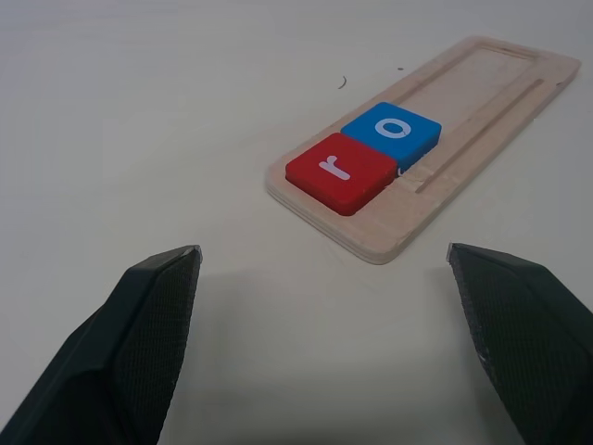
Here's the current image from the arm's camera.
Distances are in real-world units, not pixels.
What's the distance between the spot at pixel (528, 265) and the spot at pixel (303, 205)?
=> Approximately 7.6cm
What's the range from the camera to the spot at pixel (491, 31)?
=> Approximately 22.6cm
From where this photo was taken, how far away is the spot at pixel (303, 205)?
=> Approximately 13.4cm
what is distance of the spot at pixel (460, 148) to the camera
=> Approximately 15.3cm
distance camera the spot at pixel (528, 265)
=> Approximately 7.6cm
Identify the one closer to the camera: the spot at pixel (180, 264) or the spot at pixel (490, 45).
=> The spot at pixel (180, 264)
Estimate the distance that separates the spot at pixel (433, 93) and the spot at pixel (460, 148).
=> Approximately 4.6cm
